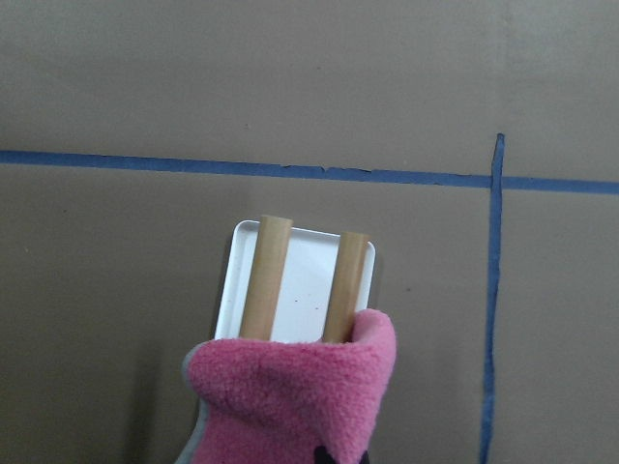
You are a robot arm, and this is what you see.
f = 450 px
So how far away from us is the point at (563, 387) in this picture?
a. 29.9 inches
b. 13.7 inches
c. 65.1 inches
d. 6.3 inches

b

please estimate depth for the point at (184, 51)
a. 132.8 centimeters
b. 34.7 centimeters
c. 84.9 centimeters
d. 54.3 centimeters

b

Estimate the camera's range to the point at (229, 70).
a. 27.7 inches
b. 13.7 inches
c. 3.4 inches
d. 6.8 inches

b

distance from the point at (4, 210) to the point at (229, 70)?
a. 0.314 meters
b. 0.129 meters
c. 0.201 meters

c

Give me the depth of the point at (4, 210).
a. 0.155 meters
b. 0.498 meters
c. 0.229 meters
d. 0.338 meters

d

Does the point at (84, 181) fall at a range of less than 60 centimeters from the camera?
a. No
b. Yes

b

